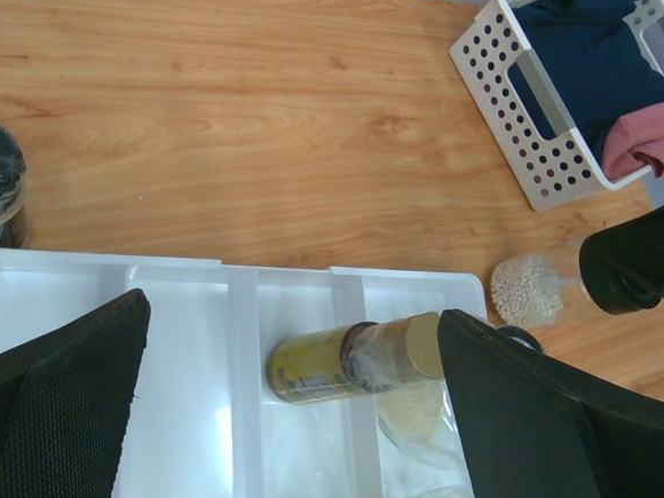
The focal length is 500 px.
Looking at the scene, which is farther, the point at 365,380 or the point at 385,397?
the point at 385,397

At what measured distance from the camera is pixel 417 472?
1.161 ft

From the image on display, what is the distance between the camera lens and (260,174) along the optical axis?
0.378 metres

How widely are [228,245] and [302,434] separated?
14.0 centimetres

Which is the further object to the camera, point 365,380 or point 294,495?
point 294,495

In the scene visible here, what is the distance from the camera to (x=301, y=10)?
44.6 cm

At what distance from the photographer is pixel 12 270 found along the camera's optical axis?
0.276 meters

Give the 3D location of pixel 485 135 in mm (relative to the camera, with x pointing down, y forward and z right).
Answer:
(-116, 516, 156)

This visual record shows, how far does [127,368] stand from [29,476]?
0.158 ft

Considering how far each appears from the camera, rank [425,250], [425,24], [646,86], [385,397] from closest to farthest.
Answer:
[385,397] < [425,250] < [425,24] < [646,86]

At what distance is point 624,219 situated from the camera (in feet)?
1.930

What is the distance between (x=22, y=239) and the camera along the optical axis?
272 mm

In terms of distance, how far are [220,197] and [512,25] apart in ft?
0.990

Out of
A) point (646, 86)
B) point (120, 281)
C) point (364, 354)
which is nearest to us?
point (364, 354)

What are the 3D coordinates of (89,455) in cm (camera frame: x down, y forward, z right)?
(4.5, 10.3, -5.2)

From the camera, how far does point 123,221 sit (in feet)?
1.047

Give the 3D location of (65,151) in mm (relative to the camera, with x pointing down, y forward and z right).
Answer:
(-64, 314, -176)

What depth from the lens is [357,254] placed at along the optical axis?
400 mm

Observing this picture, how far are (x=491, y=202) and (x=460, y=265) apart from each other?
0.084m

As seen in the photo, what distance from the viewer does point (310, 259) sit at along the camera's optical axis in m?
0.379

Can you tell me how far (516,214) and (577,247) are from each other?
0.365ft

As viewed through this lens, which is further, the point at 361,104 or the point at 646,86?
the point at 646,86

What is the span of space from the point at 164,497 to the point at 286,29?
0.375 meters
